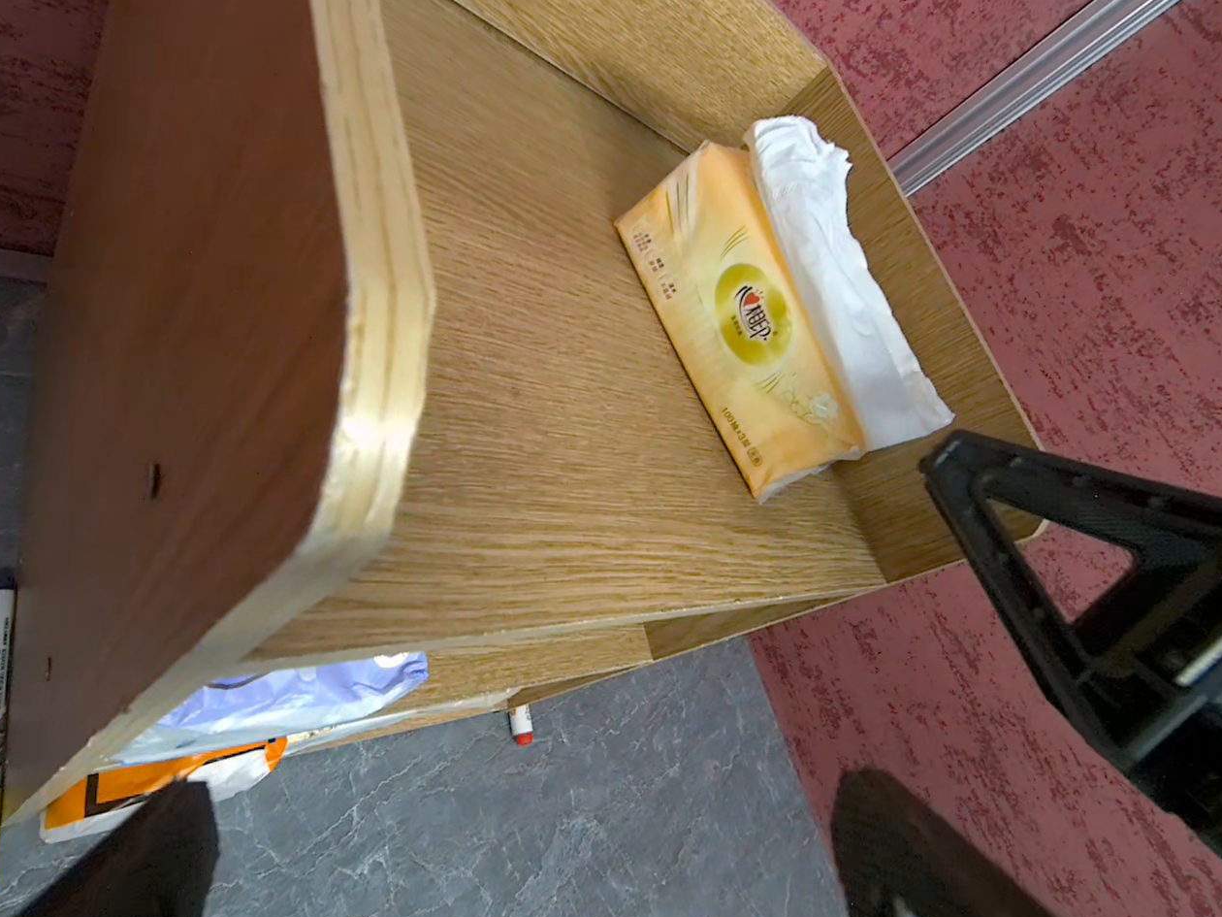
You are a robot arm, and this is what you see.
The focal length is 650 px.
**From this photo, how wide is the tan-orange tissue pack? Measure in mm. A rough figure will do. Tell me briefly.**
49 millimetres, roughly.

**How long do you think the tan-orange tissue pack is? Measure in mm. A rough figure will do. Answer in a sentence.**
My estimate is 124 millimetres.

